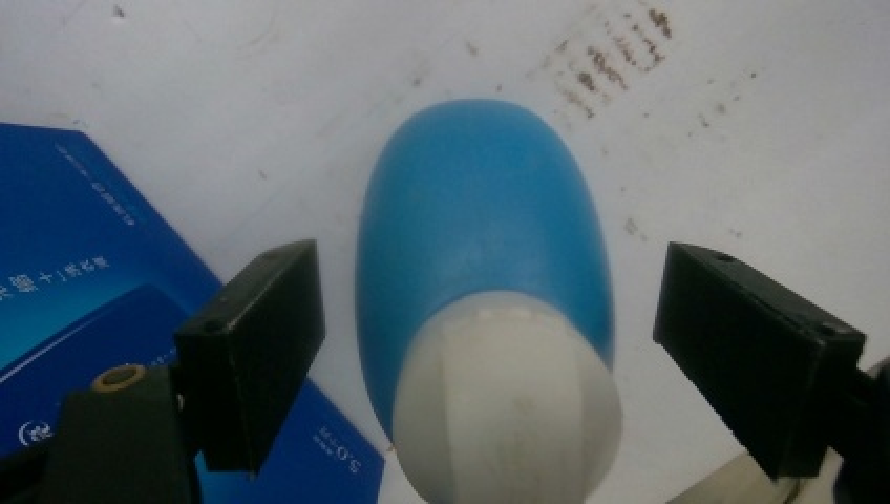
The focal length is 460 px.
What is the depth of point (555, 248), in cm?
8.3
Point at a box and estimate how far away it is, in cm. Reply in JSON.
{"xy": [106, 280], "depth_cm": 18.1}
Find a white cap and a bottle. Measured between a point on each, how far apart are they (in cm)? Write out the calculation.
White cap: at (509, 412), depth ≈ 5.8 cm
Bottle: at (483, 290), depth ≈ 7.5 cm
Gap in the image plane ≈ 1.4 cm
Depth gap = 7.5 - 5.8 = 1.7 cm
Straight-line distance = √(gap in the image plane² + depth gap²) = √(1.4² + 1.7²) = 2.2 cm
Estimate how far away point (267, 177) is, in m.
0.239
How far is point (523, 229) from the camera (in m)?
0.082
